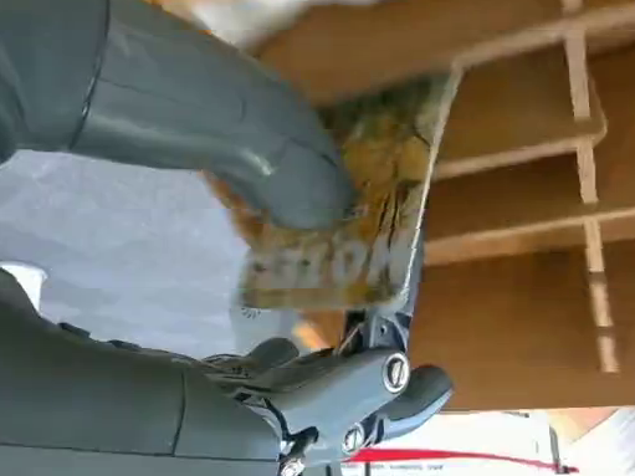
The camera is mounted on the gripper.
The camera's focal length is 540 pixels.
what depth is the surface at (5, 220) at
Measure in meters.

2.24 m

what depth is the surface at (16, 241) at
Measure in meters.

2.45 m

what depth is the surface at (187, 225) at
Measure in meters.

2.23 m

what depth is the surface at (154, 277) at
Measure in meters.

2.84 m

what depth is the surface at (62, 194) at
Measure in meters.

2.00 m

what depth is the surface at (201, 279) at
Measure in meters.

2.84 m

